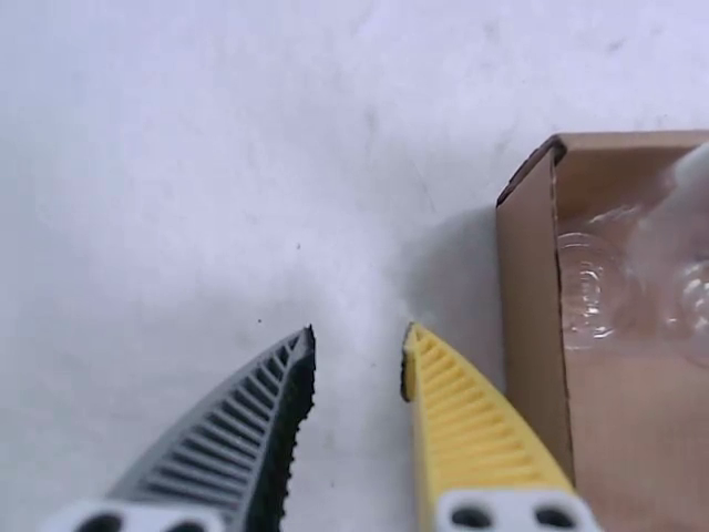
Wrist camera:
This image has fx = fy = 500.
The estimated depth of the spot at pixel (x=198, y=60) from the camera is 0.163 m.
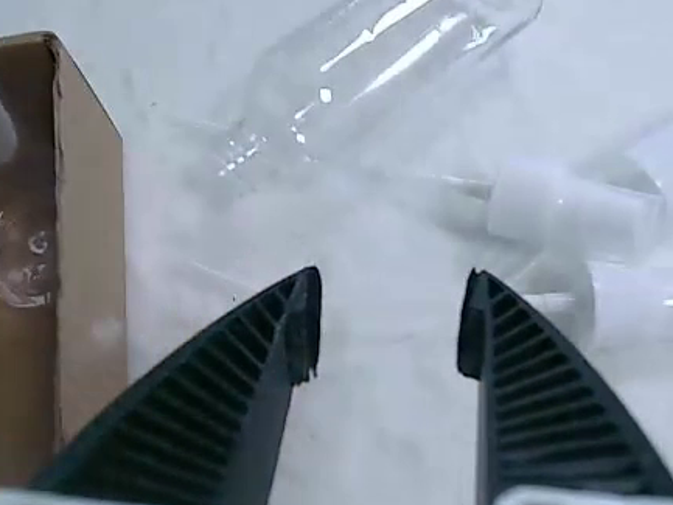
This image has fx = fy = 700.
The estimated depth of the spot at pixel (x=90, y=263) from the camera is 0.181 m.
